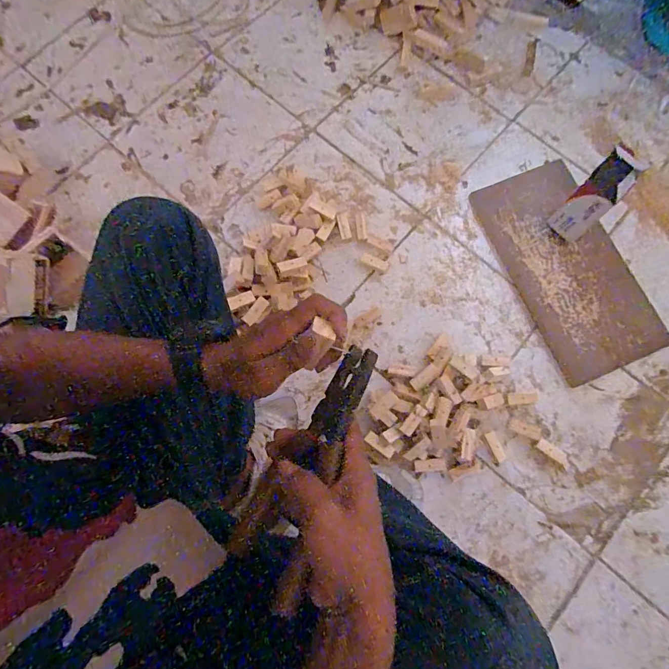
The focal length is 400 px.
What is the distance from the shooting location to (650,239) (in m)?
0.736

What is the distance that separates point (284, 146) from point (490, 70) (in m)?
0.471

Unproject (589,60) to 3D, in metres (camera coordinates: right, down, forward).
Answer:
(0.560, -0.597, 0.854)

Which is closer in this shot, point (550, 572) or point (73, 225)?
point (550, 572)

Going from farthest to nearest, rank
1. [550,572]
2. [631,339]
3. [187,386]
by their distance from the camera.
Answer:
[631,339] → [550,572] → [187,386]

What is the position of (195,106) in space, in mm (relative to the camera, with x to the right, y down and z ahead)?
(-291, -481, 871)

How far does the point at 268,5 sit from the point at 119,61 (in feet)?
1.140

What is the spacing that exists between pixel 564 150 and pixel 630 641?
0.885 meters

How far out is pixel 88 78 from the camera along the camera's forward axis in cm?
89.0

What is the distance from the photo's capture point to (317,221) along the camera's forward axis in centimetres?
75.3

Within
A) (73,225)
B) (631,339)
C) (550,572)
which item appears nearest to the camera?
(550,572)

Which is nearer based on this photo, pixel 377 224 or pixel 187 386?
pixel 187 386

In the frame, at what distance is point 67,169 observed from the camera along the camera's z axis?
83.9 cm

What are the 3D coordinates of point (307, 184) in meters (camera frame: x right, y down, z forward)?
(-0.050, -0.296, 0.800)

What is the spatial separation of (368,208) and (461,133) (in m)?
0.255

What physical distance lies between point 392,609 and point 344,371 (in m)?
0.196

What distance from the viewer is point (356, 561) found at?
33.1 cm

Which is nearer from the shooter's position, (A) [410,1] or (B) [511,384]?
(B) [511,384]

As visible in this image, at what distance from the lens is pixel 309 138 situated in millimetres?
839

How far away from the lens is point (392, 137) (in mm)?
828

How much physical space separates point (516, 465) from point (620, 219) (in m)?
0.524

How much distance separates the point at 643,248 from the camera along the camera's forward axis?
28.91 inches

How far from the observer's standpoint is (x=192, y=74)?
888mm
